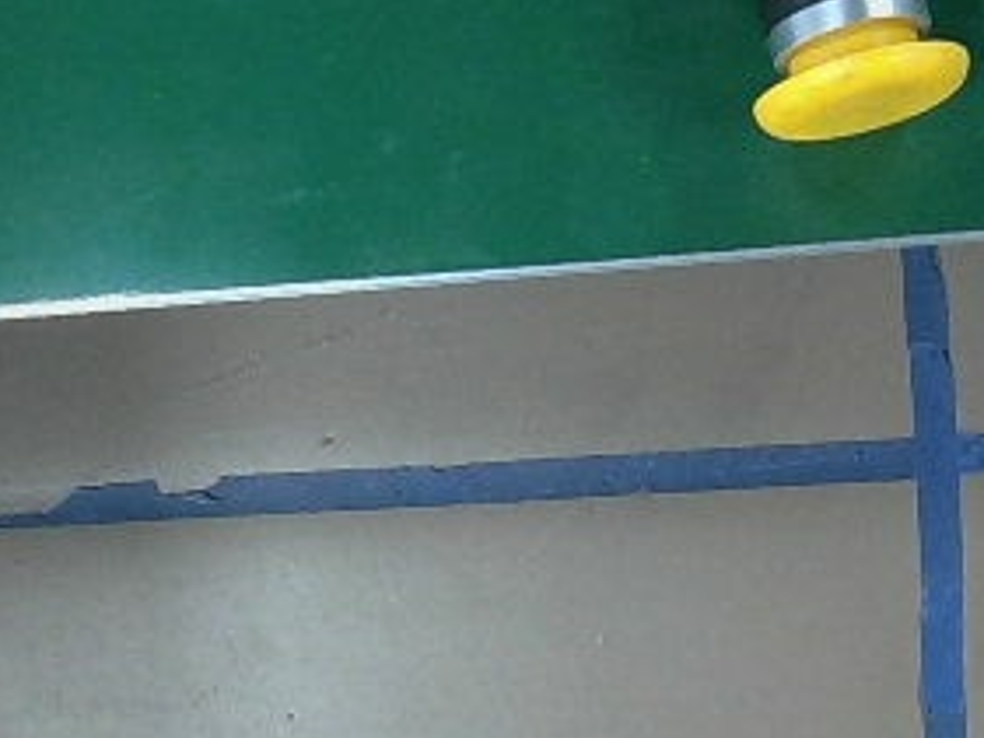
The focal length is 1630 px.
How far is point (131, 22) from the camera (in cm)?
32.3
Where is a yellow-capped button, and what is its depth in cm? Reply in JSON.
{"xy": [863, 78], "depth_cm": 28.0}
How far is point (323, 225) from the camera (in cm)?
32.2
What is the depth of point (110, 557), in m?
0.403
